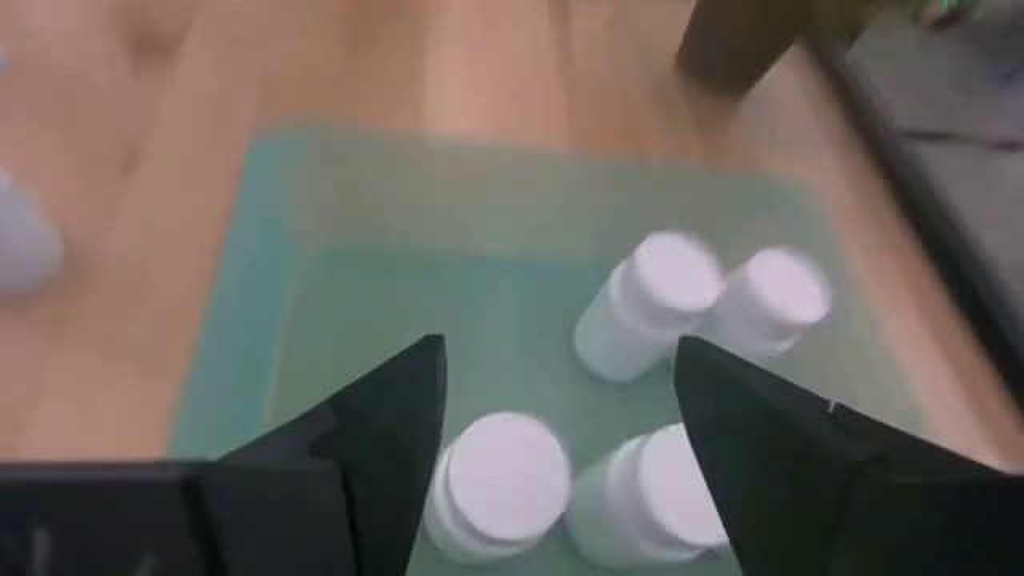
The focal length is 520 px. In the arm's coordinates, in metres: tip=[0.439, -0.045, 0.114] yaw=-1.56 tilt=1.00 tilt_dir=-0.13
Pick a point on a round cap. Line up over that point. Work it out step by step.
Round cap: at (509, 474)
Going straight down, the gripper lands at: (512, 454)
Gap right in the image ≈ -0.001 m
Gap up in the image ≈ -0.005 m
Image right, in the arm's axes = (cos(yaw), sin(yaw)) = (cos(-1.56), sin(-1.56)) = (0.011, -1.000)
Image up, in the arm's axes = (-sin(yaw), cos(yaw)) = (1.000, 0.011)
Move = gap right · image right + gap up · image up = -0.001 · (0.011, -1.000) + (-0.005) · (1.000, 0.011) = (-0.005, 0.001) m
Target = tip + move = (0.439, -0.045) + (-0.005, 0.001) = (0.434, -0.044) m
Length of the move = √((-0.005)² + 0.001²) = 0.005 m
Lined up before the move (within 0.02 m)? 0.005 < 0.02, so yes
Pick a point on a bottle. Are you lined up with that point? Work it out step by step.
Bottle: at (663, 287)
Going straight down, the gripper lands at: (512, 454)
Gap right in the image ≈ 0.057 m
Gap up in the image ≈ 0.066 m
Image right, in the arm's axes = (cos(yaw), sin(yaw)) = (cos(-1.56), sin(-1.56)) = (0.011, -1.000)
Image up, in the arm's axes = (-sin(yaw), cos(yaw)) = (1.000, 0.011)
Move = gap right · image right + gap up · image up = 0.057 · (0.011, -1.000) + 0.066 · (1.000, 0.011) = (0.067, -0.056) m
Target = tip + move = (0.439, -0.045) + (0.067, -0.056) = (0.506, -0.101) m
Length of the move = √(0.067² + (-0.056)²) = 0.087 m
Lined up (within 0.02 m)? 0.087 ≥ 0.02, so no
